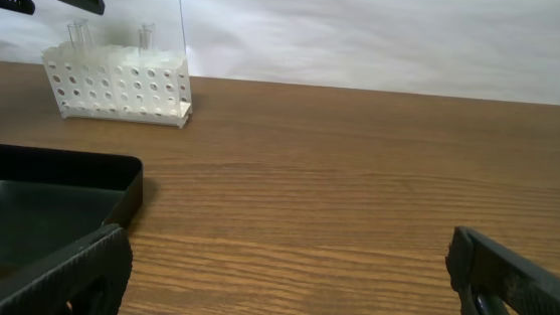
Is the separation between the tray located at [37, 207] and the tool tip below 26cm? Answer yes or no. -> No.
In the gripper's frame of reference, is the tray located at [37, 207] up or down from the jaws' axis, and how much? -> 13.4cm down.
